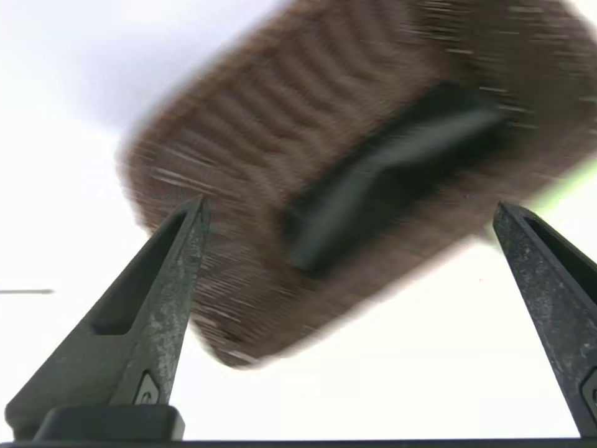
Q: Looking at this photo, what's the depth of point (520, 307)?
A: 289 millimetres.
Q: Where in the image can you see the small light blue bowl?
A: Not in this picture.
Q: Locate a long black pouch and estimate the distance from the camera (mm).
A: (388, 174), 299 millimetres
